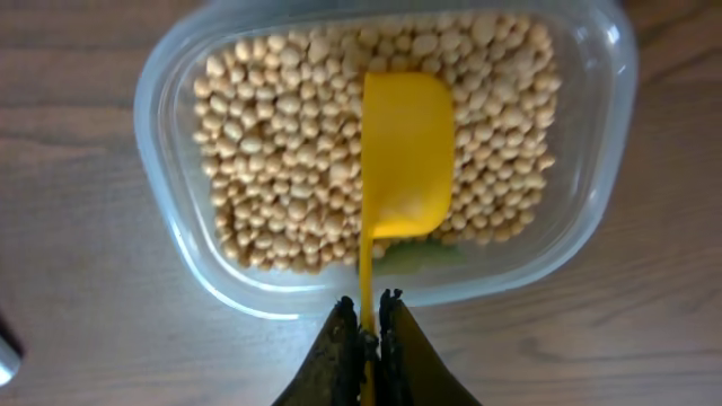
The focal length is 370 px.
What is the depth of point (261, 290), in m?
0.15
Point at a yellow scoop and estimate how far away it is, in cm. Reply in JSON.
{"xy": [407, 131], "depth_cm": 12.4}
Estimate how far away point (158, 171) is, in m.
0.12
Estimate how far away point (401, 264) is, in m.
0.16
